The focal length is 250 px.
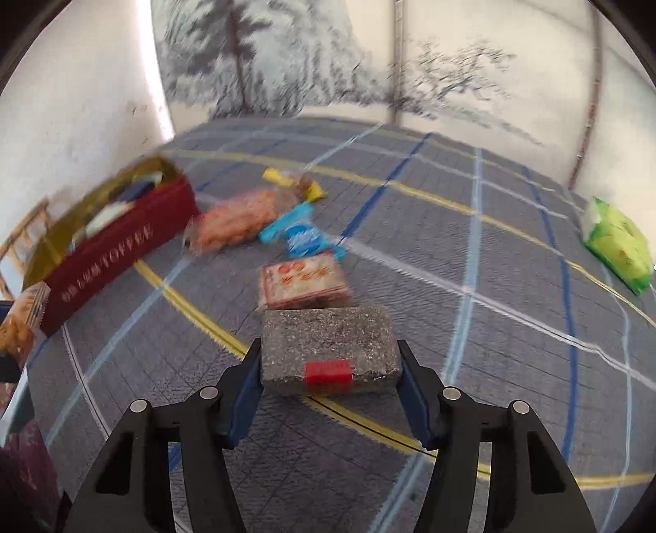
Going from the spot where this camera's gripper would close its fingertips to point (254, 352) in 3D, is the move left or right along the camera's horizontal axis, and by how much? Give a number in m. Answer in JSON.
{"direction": "left", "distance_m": 0.031}

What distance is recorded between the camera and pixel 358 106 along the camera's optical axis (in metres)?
0.558

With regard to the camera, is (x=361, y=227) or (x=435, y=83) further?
(x=435, y=83)

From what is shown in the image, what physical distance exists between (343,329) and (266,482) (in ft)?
0.260

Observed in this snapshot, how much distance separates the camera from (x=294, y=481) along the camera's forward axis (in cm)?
8.2

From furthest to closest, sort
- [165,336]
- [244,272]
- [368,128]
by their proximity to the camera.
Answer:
[368,128]
[244,272]
[165,336]

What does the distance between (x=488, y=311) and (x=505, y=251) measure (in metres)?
0.078

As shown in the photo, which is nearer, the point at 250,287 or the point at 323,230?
the point at 250,287

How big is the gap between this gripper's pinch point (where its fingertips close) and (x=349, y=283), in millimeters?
46

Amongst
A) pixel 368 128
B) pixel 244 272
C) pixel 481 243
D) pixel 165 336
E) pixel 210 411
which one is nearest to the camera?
pixel 210 411

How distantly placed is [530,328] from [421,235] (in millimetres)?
112

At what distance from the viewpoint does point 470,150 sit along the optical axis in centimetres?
36.7

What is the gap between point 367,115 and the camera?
56.7 centimetres

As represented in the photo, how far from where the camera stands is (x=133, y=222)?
6.82 inches

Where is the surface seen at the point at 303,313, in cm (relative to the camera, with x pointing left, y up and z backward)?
(1.1, -1.5, -10.5)

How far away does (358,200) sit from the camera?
0.736 ft

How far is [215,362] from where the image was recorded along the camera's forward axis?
0.121 meters

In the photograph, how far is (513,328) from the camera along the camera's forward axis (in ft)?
0.427

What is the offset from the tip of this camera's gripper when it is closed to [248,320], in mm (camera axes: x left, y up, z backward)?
(48, 11, -11)

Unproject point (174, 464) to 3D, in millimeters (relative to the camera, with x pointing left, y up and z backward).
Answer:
(75, -91, -79)

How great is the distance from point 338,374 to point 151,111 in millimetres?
1350

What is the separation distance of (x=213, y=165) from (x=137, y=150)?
985mm

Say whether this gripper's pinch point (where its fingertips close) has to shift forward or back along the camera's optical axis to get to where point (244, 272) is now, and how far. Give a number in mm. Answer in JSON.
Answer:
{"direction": "forward", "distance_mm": 36}

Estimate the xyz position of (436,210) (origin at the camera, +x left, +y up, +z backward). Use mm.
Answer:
(-101, 63, -216)

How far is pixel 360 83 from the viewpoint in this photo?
0.507 m

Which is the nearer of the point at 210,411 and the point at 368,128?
the point at 210,411

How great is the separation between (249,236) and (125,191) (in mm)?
247
